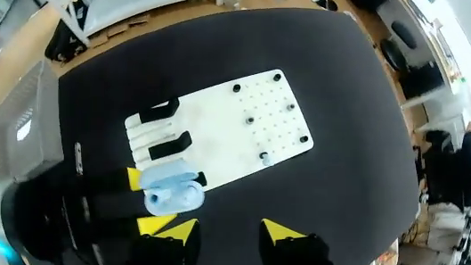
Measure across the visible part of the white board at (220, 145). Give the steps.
Physical size ≈ 15.6 cm
Edges: (201, 90), (233, 179)
Size in pixels = √((233 - 201)² + (179 - 90)²) = 95 px
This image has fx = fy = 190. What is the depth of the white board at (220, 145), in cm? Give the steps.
Distance from the camera = focal length · physical size / size in pixels = 190 · 15.6 / 95 = 31.2 cm
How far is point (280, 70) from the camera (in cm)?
33.1
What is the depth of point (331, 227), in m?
0.313
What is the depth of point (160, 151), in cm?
25.8
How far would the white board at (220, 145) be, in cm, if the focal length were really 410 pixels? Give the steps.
Distance from the camera = focal length · physical size / size in pixels = 410 · 15.6 / 95 = 67.3 cm
